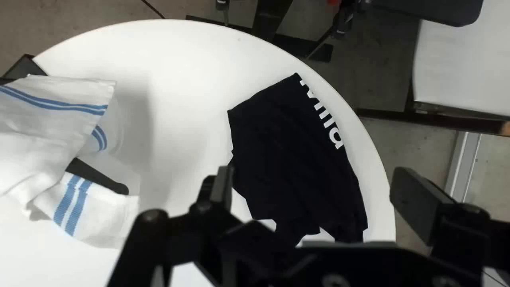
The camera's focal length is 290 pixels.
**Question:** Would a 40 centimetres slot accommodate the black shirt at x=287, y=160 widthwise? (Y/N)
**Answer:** Y

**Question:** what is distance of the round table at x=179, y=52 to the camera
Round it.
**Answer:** From the viewpoint of this photo, the round table at x=179, y=52 is 56 centimetres away.

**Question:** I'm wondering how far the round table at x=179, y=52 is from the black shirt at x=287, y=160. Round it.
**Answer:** The distance separating the black shirt at x=287, y=160 and the round table at x=179, y=52 is roughly 29 centimetres.

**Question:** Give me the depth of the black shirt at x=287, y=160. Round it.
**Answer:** Relative to the camera, the black shirt at x=287, y=160 sits at a depth of 58 centimetres.

